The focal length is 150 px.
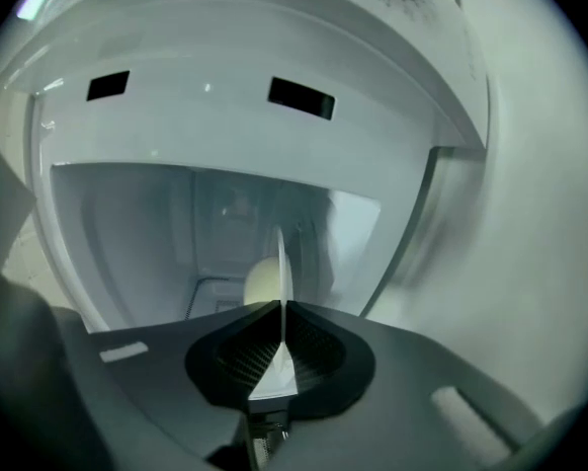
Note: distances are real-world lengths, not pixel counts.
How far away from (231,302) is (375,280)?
34.2 centimetres

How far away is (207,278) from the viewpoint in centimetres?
36.8

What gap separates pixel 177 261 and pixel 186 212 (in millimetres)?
105

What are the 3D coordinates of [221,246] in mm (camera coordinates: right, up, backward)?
(-182, -29, -362)

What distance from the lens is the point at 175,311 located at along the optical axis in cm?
23.6

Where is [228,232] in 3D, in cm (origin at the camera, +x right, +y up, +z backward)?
(-15.8, 0.6, -35.0)

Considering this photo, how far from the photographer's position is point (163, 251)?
212 millimetres

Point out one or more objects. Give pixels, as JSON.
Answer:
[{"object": "plate", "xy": [283, 258]}]

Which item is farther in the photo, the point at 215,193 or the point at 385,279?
the point at 215,193

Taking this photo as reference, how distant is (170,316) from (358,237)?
32.8 centimetres

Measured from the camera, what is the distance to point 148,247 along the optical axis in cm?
16.8

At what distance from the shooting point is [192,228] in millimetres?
315

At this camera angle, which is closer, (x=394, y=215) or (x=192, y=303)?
(x=394, y=215)

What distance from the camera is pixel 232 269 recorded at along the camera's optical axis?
386 millimetres

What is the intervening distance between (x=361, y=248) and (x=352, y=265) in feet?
0.050

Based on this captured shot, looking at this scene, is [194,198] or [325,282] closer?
[325,282]

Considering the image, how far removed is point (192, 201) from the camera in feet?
0.968

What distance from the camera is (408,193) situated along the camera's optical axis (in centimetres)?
7.7
